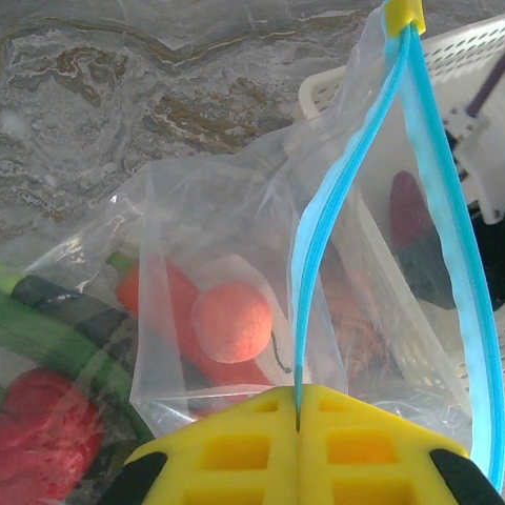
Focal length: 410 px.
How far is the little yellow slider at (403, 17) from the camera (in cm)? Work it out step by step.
Physical size ≈ 1.2 cm
Edges: (385, 19), (424, 15)
Size in the image = √((424 − 385)² + (19 − 15)²) = 39 px
Distance = focal length × physical size ÷ size in the image = 410 × 1.2 ÷ 39 = 12.6 cm
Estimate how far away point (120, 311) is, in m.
0.278
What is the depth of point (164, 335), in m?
0.265
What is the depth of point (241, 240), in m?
0.313
